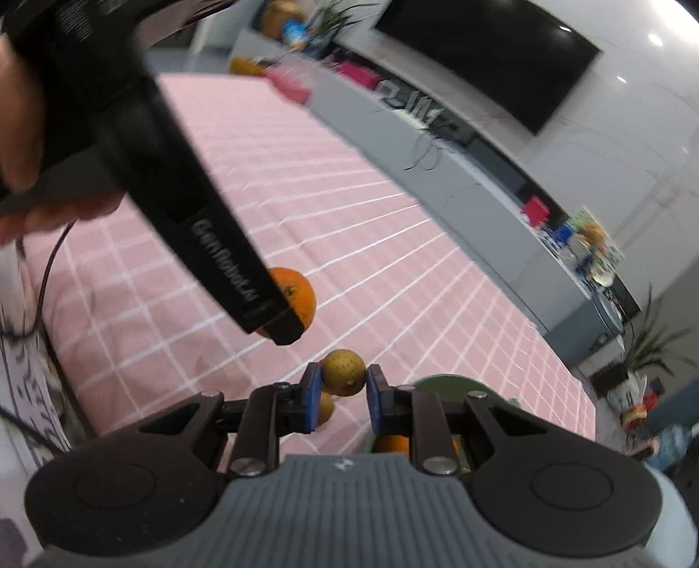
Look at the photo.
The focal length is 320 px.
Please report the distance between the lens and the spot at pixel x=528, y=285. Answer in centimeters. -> Approximately 155.1 cm.
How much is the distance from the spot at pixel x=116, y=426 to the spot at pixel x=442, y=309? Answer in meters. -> Around 0.403 m.
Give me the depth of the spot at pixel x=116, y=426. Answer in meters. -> Close to 0.175 m.
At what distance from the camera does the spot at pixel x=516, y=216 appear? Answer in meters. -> Its depth is about 1.486 m.
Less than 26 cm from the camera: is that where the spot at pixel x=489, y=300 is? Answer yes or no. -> no
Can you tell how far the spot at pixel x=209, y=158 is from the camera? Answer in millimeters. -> Estimated at 411 mm.
